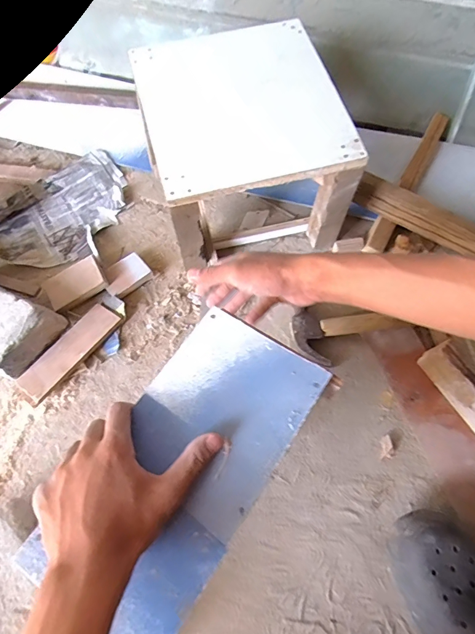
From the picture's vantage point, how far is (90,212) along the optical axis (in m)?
0.738

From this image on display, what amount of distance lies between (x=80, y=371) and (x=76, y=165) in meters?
0.417

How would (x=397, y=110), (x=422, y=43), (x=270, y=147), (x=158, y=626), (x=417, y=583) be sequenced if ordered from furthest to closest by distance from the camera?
1. (x=397, y=110)
2. (x=422, y=43)
3. (x=270, y=147)
4. (x=417, y=583)
5. (x=158, y=626)

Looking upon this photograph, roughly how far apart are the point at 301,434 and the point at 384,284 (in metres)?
0.316

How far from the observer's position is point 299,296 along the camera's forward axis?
39.1 cm

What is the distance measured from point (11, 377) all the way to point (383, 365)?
58.0 cm

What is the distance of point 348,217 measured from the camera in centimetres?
72.4

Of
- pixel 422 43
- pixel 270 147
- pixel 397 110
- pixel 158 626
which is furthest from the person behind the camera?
pixel 397 110

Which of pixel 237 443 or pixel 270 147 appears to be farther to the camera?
pixel 270 147

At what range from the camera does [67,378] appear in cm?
60.8

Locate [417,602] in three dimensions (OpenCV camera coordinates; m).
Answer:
(0.215, 0.341, 0.464)

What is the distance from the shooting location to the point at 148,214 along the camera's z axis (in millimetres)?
744

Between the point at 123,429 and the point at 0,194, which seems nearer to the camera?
the point at 123,429

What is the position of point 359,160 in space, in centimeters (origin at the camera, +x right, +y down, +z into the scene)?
(16.2, -20.8, 51.9)

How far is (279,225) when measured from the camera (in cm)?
70.1

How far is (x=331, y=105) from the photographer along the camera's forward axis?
0.550m

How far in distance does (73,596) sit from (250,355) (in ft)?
0.724

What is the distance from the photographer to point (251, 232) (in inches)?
27.44

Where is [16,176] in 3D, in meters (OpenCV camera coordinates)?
(-0.427, -0.271, 0.752)

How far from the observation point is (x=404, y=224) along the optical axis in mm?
689

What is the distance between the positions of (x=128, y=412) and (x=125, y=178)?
1.871 ft

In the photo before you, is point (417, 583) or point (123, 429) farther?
point (417, 583)

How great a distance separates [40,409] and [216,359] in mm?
371
